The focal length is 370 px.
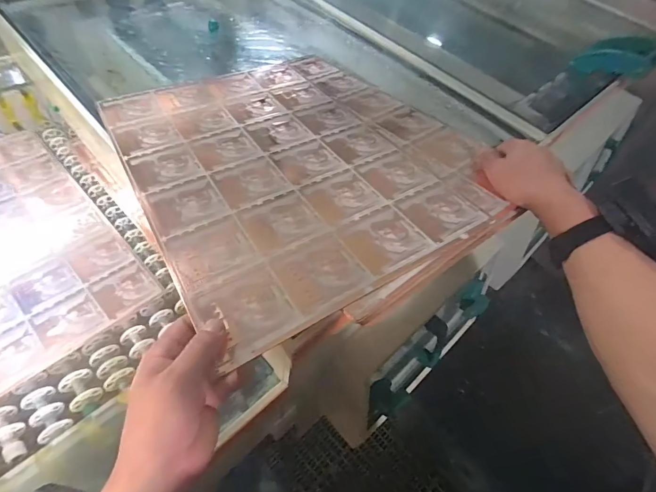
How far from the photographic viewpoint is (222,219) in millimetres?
428

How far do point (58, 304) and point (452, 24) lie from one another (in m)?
1.371

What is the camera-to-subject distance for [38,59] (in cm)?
61.7

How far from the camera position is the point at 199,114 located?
1.856ft

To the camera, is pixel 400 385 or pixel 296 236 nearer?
pixel 296 236

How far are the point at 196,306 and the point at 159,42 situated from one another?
666 mm

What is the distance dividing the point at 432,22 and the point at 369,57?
684 millimetres

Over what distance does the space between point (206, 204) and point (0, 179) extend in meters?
0.515

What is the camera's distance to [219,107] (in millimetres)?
582

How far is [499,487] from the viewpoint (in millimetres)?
1238

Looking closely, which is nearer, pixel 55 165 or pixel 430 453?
pixel 55 165

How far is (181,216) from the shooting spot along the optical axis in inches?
16.90

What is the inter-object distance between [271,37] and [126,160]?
44.6 cm

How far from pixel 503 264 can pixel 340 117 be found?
2.342ft

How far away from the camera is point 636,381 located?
0.313m

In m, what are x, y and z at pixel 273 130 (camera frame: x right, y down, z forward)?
(-0.082, -0.172, 0.549)

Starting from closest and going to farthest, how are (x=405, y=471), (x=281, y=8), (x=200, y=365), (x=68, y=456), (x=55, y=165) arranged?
(x=200, y=365) < (x=68, y=456) < (x=55, y=165) < (x=281, y=8) < (x=405, y=471)

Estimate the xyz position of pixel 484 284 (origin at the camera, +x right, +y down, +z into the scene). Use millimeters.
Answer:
(348, 85, 822)

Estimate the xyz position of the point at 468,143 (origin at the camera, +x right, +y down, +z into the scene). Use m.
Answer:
(0.207, -0.151, 0.544)

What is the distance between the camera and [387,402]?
0.656 metres

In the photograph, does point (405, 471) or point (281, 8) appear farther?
point (405, 471)

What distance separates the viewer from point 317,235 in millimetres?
414

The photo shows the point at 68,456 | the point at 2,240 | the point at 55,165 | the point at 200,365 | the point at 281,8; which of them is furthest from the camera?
the point at 281,8
